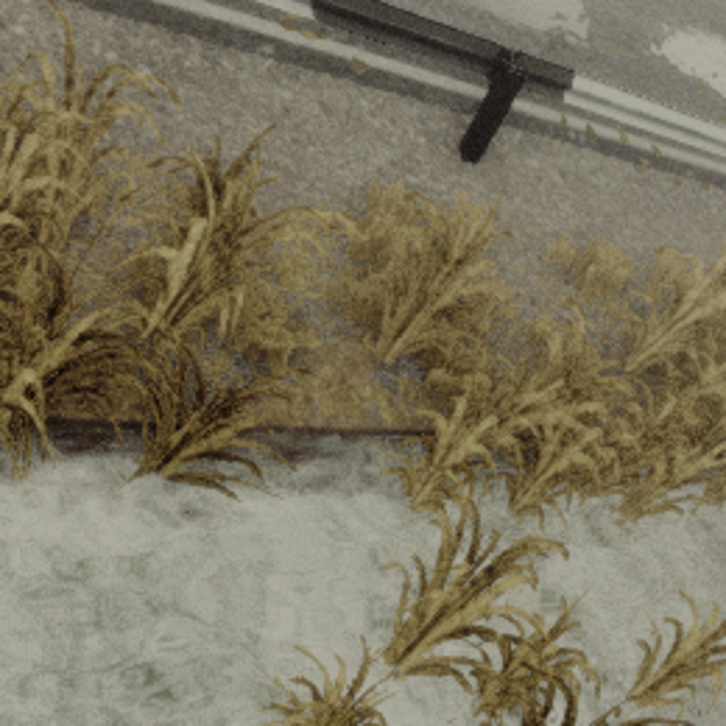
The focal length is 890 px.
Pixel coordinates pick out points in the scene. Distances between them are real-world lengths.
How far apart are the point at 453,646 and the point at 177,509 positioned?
1.88m

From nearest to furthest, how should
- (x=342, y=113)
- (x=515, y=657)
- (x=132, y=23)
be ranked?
(x=515, y=657) < (x=132, y=23) < (x=342, y=113)

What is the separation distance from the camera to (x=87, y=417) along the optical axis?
5619 millimetres

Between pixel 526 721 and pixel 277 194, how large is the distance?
463cm

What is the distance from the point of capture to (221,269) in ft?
15.9

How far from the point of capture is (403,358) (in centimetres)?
673

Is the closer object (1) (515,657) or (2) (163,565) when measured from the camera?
(1) (515,657)

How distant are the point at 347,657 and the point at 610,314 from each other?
14.2 ft

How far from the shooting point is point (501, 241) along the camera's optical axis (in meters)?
8.18

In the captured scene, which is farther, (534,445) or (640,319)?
(640,319)

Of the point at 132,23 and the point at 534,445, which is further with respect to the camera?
the point at 132,23

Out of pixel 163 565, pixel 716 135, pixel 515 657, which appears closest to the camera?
pixel 515 657

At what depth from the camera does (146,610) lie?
5.17 meters

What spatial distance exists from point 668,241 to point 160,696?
709cm

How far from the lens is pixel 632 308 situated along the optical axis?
8393 mm

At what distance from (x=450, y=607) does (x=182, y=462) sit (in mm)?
1679

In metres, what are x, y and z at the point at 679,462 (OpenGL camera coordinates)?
(2.10, -0.65, -5.69)

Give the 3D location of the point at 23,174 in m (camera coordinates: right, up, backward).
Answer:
(-1.55, 0.82, -5.09)

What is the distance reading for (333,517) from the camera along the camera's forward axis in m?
5.99

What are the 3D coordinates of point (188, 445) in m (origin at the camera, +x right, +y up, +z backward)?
(-0.88, -0.48, -5.04)

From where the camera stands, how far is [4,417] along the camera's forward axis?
5.23 meters

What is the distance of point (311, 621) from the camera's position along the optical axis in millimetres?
5422

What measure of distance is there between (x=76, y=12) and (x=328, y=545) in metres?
4.36
